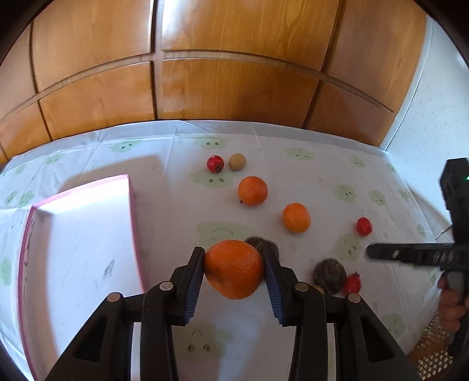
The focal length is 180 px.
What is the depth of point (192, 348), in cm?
12.3
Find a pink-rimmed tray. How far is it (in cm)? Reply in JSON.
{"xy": [132, 210], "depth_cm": 18.6}
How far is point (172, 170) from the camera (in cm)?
26.1
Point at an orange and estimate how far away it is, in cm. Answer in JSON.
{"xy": [234, 269], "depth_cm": 10.0}
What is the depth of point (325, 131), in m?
0.45
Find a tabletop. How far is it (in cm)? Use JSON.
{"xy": [293, 176], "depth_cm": 29.2}
